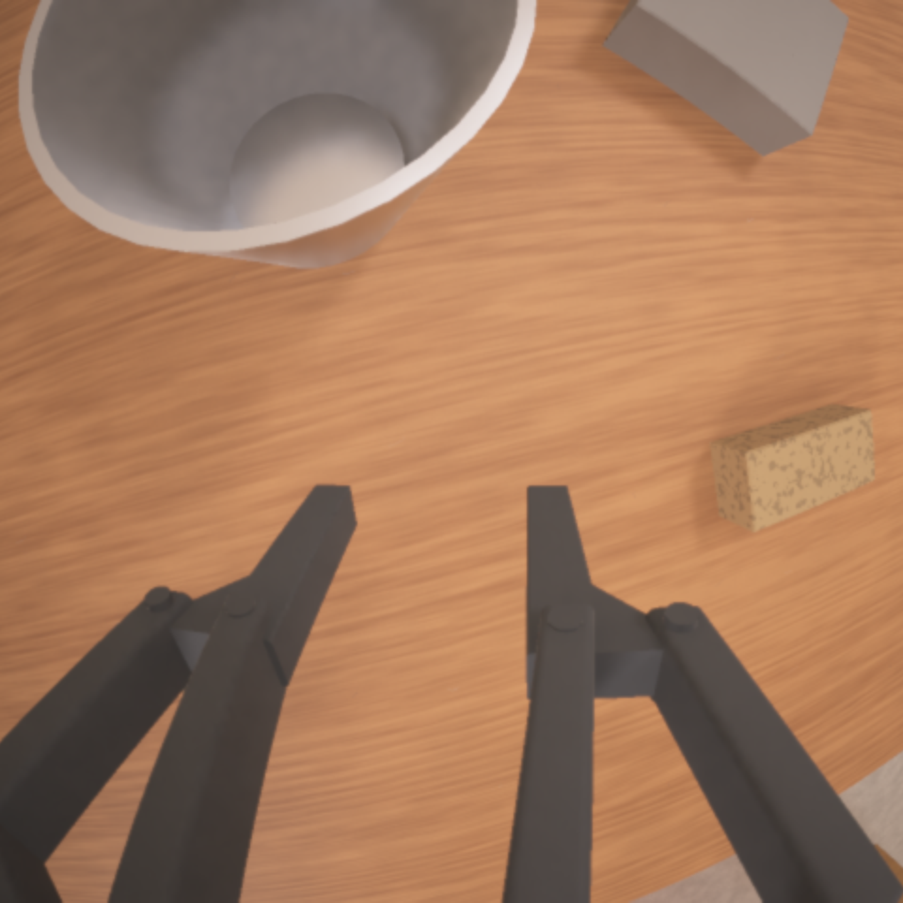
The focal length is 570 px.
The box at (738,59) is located 18.2 cm from the end effector's fingertips.
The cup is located 14.6 cm from the end effector's fingertips.
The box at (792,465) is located 14.6 cm from the end effector's fingertips.
